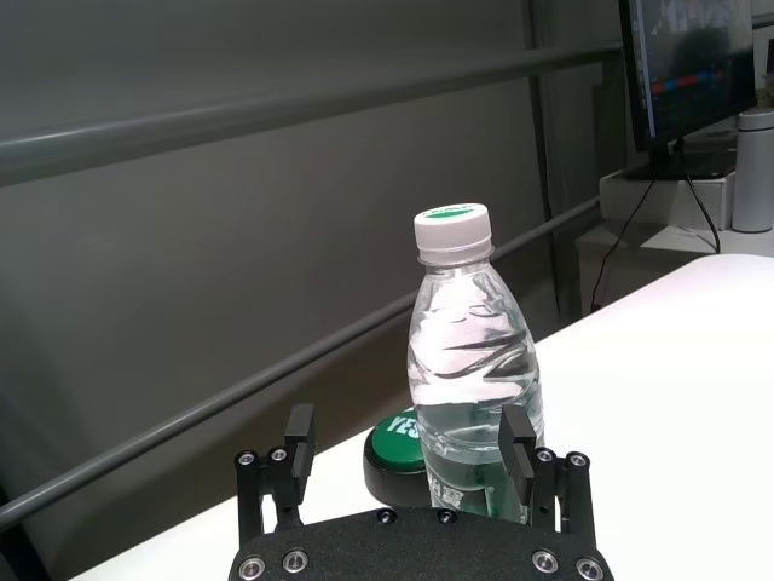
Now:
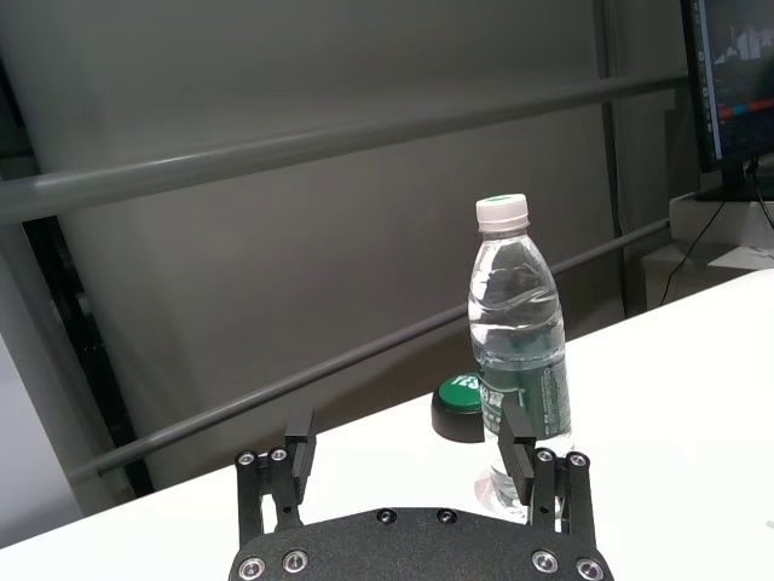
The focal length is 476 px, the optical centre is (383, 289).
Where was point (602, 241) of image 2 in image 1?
[534, 224]
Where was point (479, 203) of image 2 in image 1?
[418, 220]
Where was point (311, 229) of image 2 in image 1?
[215, 224]
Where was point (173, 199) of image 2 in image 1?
[27, 194]
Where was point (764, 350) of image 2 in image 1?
[731, 357]
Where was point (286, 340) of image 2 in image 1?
[192, 356]
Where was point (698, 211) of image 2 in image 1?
[629, 190]
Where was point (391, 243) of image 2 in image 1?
[311, 236]
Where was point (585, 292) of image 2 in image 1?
[518, 275]
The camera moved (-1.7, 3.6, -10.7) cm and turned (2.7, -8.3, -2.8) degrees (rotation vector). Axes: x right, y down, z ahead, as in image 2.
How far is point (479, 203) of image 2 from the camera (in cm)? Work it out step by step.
Match in image 1: (418, 220)
Lens distortion: small
With the camera's turn undone = (418, 220) rotated by (-2.7, 8.3, 2.8) degrees = (491, 245)
Parallax in y = 245 - 203 = 42 px
Pixels from centre = 245 - 289 = -44 px
Depth = (focal length * move down - pixels from centre * move ahead) / parallax = (476 * 3.6 - (-44) * (-10.7)) / 42 = (1713.6 - 470.8) / 42 = 1242.8 / 42 = 29.6 cm
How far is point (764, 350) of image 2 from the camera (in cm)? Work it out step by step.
Match in image 1: (731, 357)
Lens distortion: small
With the camera's turn undone = (731, 357) rotated by (-2.7, 8.3, 2.8) degrees = (849, 412)
Parallax in x = 849 - 764 = 85 px
Pixels from centre = 849 - 383 = 466 px
Depth = (focal length * move right - pixels from centre * move ahead) / parallax = (476 * (-1.7) - 466 * (-10.7)) / 85 = (-809.2 - (-4986.2)) / 85 = 4177 / 85 = 49.1 cm
